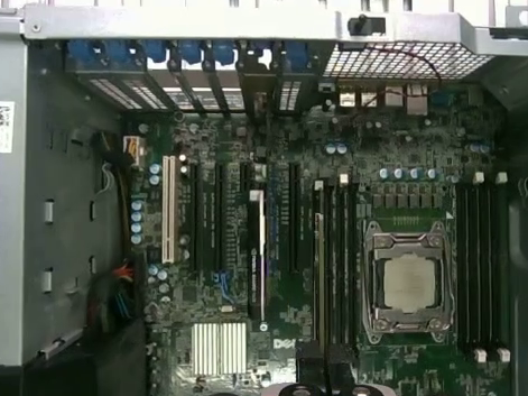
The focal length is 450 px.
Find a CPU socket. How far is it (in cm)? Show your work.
Location: (406, 287)
Endpoints: (404, 233), (408, 332)
Apparent size = sqrt((408 - 404)^2 + (332 - 233)^2) = 99 px
Physical size: about 8.3 cm
Depth = focal length * physical size / apparent size = 450 * 8.3 / 99 = 37.7 cm
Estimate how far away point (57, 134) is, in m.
0.26
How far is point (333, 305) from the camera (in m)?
0.37
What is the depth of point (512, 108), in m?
0.33
